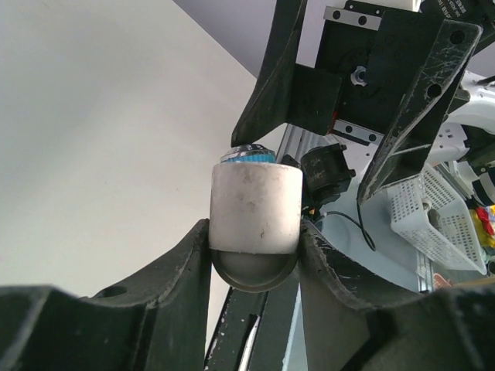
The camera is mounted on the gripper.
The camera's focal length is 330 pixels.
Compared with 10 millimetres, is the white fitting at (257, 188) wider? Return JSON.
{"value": true}
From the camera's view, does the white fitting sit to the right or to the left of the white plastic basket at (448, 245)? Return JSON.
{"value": "left"}
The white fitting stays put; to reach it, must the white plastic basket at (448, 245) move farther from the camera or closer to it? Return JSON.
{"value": "closer"}
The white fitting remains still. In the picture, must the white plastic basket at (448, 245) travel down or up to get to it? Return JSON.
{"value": "up"}
